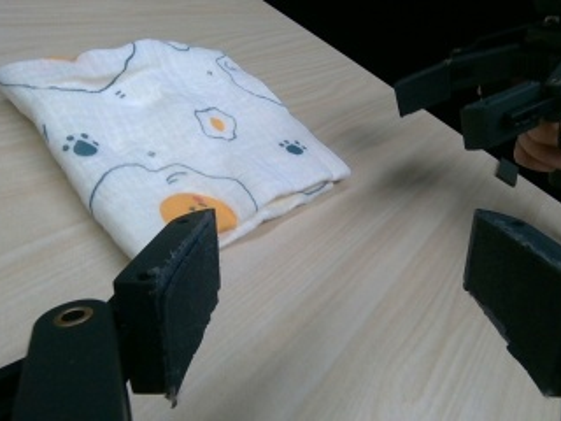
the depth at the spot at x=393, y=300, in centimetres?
20.4
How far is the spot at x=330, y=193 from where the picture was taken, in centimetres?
25.1
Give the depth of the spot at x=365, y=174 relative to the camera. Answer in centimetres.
28.1
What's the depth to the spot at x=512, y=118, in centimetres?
17.3
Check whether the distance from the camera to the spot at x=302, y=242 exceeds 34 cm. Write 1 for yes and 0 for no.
0
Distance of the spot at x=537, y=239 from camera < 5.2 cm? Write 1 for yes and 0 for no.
0
